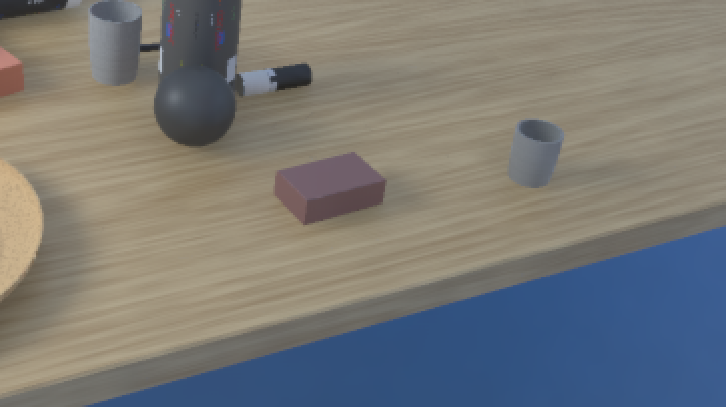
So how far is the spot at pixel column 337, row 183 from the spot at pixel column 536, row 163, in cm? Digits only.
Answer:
17.4
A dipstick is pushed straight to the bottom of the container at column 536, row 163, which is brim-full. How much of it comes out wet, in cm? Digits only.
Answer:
4.0
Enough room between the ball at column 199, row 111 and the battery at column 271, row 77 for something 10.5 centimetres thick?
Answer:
No
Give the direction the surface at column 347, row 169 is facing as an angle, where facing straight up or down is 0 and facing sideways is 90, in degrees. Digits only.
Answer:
0
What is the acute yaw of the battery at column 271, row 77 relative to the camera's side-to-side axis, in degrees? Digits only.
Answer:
32
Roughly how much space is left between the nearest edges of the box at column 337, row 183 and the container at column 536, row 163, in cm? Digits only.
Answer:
12.3
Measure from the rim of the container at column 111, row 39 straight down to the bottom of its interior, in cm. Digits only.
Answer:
6.1
